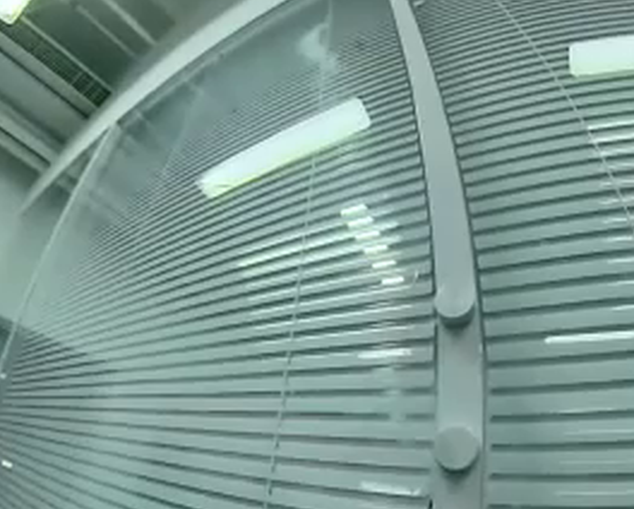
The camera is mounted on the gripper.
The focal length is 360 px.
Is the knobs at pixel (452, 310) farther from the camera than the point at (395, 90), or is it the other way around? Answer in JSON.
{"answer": "point at (395, 90)"}
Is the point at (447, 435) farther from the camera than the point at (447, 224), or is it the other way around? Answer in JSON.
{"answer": "point at (447, 224)"}
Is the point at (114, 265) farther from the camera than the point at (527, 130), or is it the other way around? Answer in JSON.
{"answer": "point at (114, 265)"}
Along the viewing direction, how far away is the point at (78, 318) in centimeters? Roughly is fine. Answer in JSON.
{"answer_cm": 69}
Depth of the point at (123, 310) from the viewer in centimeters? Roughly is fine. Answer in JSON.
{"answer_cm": 60}
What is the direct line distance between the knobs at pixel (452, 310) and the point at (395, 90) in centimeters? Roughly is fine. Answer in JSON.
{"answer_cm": 42}
